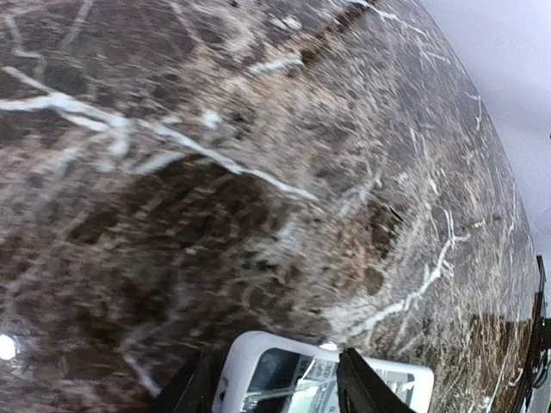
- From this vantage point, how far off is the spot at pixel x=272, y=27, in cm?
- 16.2 cm.
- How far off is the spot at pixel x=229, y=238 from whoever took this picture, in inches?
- 4.5 in.
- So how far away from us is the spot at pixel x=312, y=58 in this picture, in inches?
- 6.8 in.
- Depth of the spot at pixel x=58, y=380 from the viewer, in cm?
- 6.9 cm.
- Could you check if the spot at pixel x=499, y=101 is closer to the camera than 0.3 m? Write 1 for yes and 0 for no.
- 0
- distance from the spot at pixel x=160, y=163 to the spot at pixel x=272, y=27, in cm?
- 11.9 cm.
